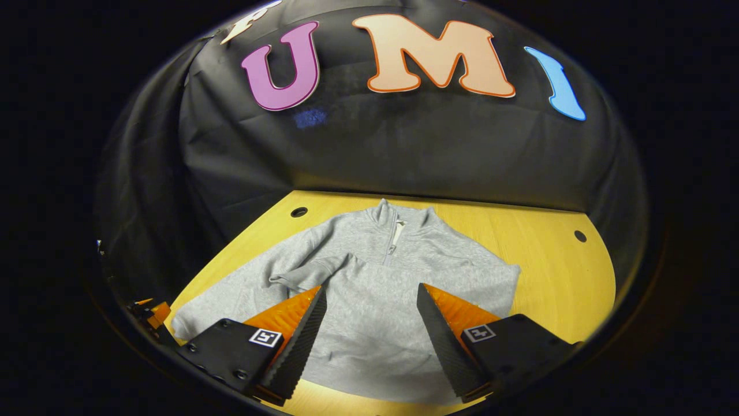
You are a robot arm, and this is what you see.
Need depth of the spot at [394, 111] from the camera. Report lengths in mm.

The spot at [394, 111] sits about 389 millimeters away.

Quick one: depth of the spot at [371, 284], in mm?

Around 298 millimeters.

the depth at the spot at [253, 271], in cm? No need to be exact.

That's 33 centimeters.

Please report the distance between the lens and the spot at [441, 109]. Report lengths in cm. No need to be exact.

35 centimeters, roughly.

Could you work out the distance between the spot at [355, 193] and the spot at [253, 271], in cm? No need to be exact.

Around 42 centimeters.

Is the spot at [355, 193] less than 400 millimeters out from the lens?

no

